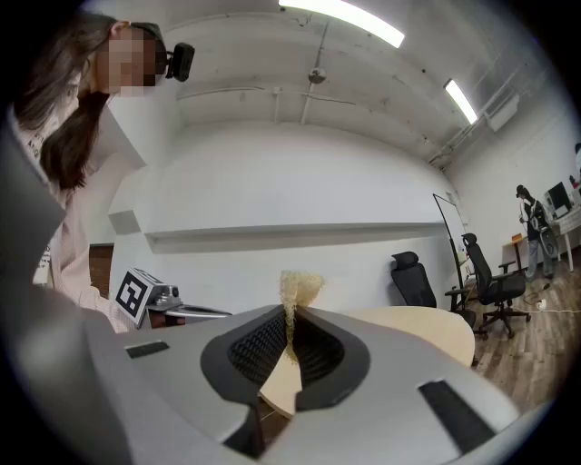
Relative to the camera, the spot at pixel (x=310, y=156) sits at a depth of 1390 millimetres.
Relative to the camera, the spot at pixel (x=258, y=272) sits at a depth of 1035 millimetres.
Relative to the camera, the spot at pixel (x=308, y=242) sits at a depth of 1185 millimetres.
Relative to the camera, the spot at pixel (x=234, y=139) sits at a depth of 1323 millimetres.
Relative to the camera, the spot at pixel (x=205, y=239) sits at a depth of 1038 millimetres.
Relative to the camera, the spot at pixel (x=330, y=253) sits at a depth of 1191 millimetres.
